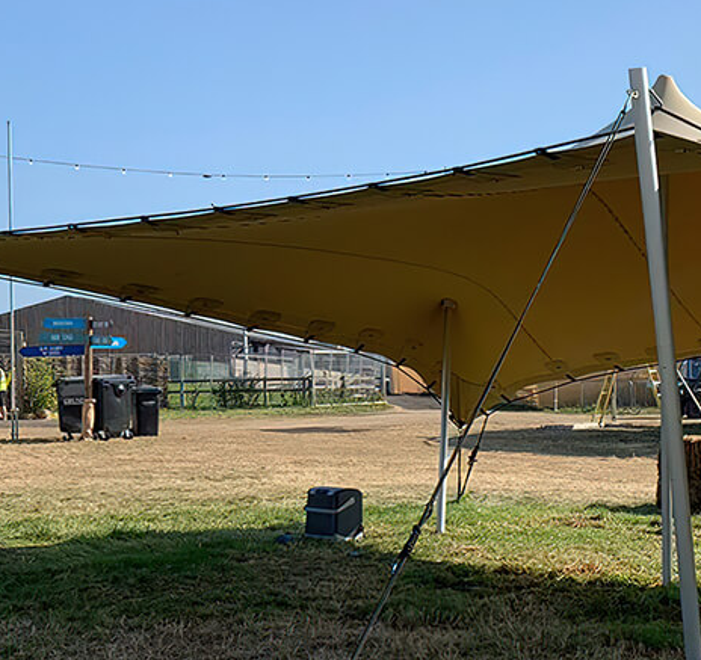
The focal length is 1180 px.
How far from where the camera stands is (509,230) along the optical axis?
614 centimetres

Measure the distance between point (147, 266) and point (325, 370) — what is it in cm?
3676

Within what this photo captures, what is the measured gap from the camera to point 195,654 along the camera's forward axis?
540 cm

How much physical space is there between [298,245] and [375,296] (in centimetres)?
147

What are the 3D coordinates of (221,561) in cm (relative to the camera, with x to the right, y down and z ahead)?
(-83, 150, 768)

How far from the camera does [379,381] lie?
143ft

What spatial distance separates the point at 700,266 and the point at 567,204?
3.98ft

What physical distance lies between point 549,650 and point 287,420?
23.9 m

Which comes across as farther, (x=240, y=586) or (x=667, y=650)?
(x=240, y=586)

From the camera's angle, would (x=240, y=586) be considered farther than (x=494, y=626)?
Yes

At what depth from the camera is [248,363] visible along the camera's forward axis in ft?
150

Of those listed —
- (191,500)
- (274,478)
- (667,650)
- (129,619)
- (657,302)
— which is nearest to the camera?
(657,302)

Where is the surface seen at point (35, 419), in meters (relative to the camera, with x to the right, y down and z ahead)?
(-7.55, 2.19, 29.33)

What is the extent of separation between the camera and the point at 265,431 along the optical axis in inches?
968

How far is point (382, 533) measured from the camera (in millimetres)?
8959

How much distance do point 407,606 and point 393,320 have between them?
7.97 ft

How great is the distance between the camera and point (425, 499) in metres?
11.7

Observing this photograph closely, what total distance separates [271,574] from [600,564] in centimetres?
212

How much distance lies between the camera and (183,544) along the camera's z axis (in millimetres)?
8396

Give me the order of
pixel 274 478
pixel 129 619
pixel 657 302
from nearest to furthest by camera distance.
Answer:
1. pixel 657 302
2. pixel 129 619
3. pixel 274 478

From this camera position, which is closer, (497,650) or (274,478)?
(497,650)

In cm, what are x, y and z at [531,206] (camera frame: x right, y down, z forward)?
(90, -61, 581)

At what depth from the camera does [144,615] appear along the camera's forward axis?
245 inches
